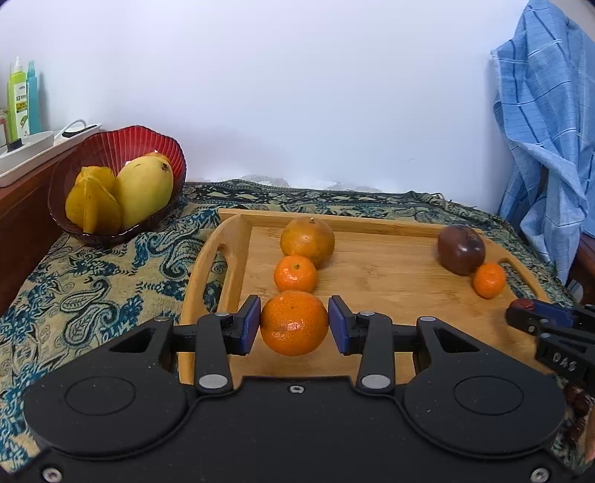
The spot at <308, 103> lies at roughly 49.3 cm from the camera.
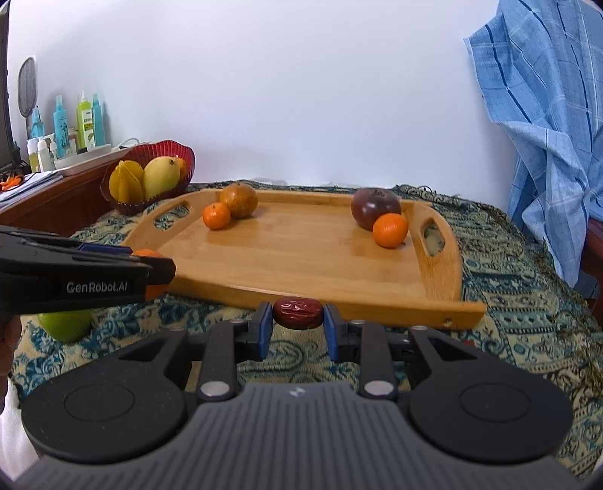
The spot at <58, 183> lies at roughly 41.5 cm from the camera.
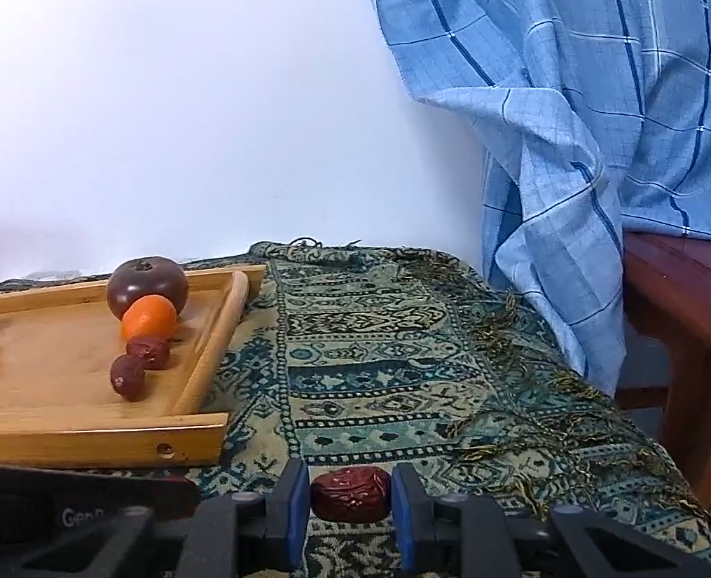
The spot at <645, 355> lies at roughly 73.7 cm from the camera.
